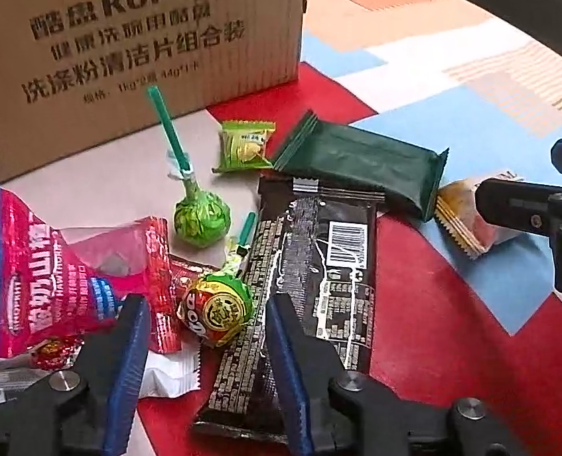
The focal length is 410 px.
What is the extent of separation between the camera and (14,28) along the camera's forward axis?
147mm

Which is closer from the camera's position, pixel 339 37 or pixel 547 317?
pixel 547 317

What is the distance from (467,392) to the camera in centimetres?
14.5

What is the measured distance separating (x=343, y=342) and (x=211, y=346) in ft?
0.16

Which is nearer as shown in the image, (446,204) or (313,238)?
(313,238)

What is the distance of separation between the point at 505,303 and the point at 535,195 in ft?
0.20

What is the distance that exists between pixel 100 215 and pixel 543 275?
0.23m

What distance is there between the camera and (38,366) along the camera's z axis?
12.3cm

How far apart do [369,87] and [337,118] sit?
0.05m

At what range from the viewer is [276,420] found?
12.6 cm

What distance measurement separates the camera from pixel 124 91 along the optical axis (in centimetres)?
21.1

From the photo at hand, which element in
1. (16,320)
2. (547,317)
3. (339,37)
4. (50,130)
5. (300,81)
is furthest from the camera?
(339,37)

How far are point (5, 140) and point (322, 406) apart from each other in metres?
0.21

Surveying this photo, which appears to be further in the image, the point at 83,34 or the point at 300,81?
the point at 300,81

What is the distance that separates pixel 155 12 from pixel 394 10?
31.0cm

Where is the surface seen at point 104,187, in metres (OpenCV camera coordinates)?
(-0.096, -0.022, 0.208)

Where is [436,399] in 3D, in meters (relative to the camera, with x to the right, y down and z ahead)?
(0.064, 0.068, 0.144)

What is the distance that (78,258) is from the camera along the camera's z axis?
0.12m

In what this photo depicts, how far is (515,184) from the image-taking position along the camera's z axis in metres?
0.14

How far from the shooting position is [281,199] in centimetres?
19.2

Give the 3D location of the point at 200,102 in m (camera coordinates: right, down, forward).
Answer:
(-0.050, -0.080, 0.249)

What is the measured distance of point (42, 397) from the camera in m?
0.07

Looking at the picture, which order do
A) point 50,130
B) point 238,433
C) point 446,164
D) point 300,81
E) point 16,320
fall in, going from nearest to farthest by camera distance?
point 16,320 < point 238,433 < point 50,130 < point 446,164 < point 300,81
